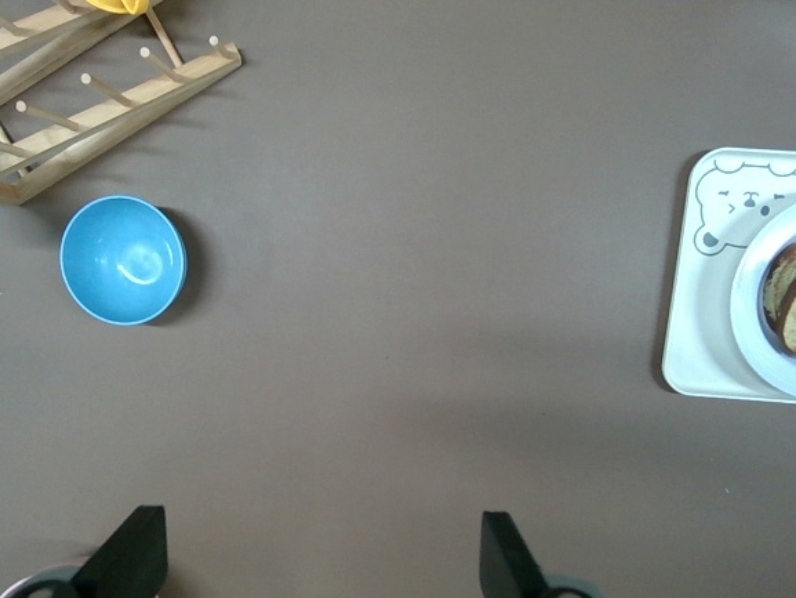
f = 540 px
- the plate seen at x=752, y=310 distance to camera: 22.6 in
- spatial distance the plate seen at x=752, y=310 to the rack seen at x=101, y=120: 28.2 in
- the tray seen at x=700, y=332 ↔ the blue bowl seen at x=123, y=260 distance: 25.5 in
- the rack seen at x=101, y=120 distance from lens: 21.3 in
